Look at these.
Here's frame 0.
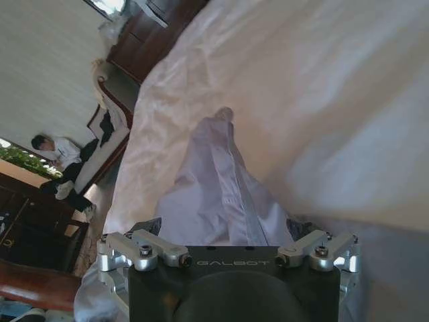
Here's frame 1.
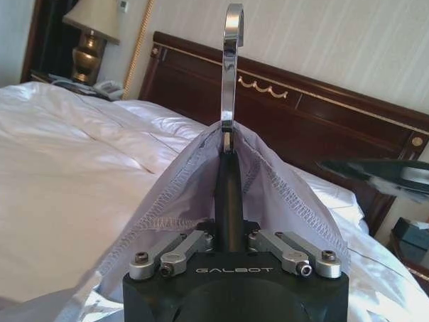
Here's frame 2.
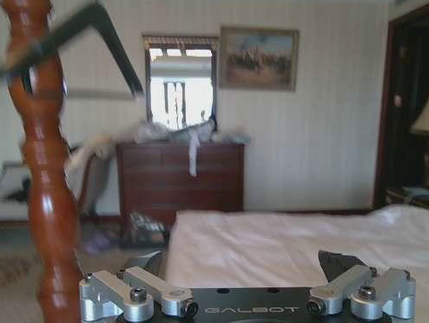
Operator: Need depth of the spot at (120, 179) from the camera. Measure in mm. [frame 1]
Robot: 767 mm
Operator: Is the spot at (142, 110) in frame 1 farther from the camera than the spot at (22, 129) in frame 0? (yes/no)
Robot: no
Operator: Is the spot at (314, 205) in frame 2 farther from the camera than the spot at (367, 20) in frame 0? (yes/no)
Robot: yes
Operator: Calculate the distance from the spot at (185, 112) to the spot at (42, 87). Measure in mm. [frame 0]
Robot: 3566 mm
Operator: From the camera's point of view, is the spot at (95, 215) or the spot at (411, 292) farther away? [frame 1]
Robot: the spot at (411, 292)
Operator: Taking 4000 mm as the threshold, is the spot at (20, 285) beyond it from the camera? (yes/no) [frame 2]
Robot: no
